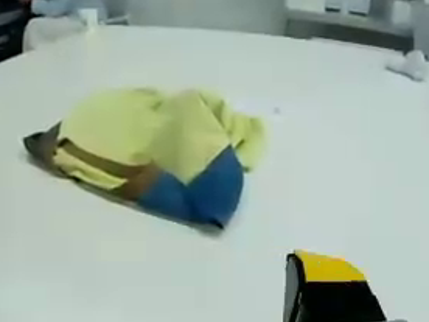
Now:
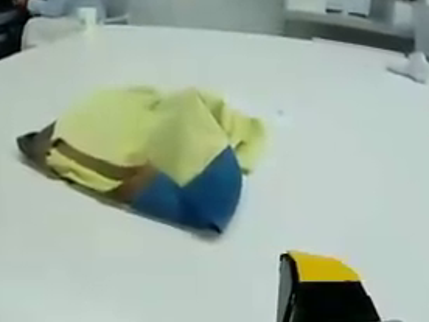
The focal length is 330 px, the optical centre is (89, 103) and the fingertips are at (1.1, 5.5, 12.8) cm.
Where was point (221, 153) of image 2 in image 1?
[222, 151]
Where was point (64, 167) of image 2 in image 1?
[70, 166]
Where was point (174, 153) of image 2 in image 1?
[177, 152]
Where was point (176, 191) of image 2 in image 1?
[180, 189]
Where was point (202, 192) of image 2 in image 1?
[205, 189]
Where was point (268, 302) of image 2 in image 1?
[273, 302]
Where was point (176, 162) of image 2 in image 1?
[179, 161]
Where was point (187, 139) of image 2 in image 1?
[189, 138]
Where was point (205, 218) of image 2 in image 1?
[208, 215]
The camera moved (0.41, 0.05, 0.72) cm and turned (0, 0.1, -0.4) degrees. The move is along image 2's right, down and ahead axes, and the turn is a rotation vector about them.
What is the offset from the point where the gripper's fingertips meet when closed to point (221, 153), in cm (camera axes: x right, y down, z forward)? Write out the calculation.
Same point in image 1: (222, 151)
Lens distortion: too large to triangulate
Depth: about 30.7 cm
Right of the camera: about 13.1 cm
Down from the camera: about 5.0 cm
Offset = (right, down, depth) - fingertips = (13.1, 5.0, 30.7) - (1.1, 5.5, 12.8) = (12.0, -0.5, 17.9) cm
If I closed now, would that point be between the fingertips? no
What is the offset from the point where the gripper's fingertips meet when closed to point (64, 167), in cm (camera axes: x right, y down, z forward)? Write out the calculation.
Same point in image 1: (70, 166)
Lens distortion: small
Corrected for the turn = (70, 166) rotated by (0, -0.1, 0.4) degrees = (69, 166)
Shift in x = 69 - 64 = 5 px, too small to triangulate
Depth: about 35.5 cm
Right of the camera = (x - centre x) * depth / focal length = (64 - 89) * 35.5 / 330 = -2.7 cm
Down from the camera = (y - centre y) * depth / focal length = (167 - 103) * 35.5 / 330 = 6.9 cm
Offset = (right, down, depth) - fingertips = (-2.7, 6.9, 35.5) - (1.1, 5.5, 12.8) = (-3.8, 1.4, 22.7) cm
If I closed now, would that point be between the fingertips? no
